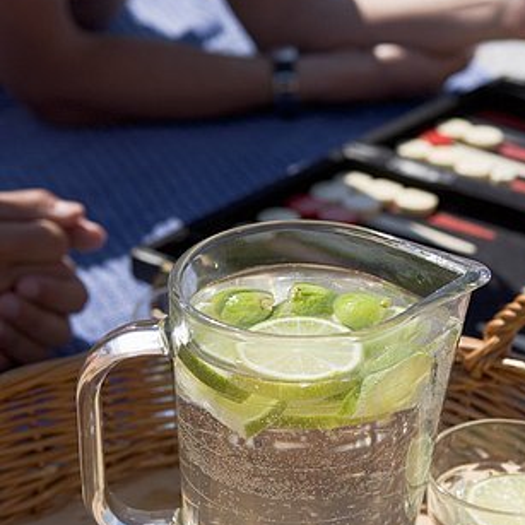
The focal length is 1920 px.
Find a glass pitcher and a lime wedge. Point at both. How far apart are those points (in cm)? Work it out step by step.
Glass pitcher: at (294, 457), depth: about 87.1 cm
Lime wedge: at (300, 351), depth: about 86.0 cm
Offset in the image plane: about 4.9 cm
Depth offset = 87.1 - 86.0 = 1.1 cm
Total distance = sqrt(offset in the image plane^2 + depth offset^2) = sqrt(4.9^2 + 1.1^2) = 5.0 cm
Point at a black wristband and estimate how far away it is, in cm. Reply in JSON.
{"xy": [286, 79], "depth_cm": 154.7}
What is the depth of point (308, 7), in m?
1.63
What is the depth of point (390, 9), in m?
1.61
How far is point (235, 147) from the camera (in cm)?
150.4
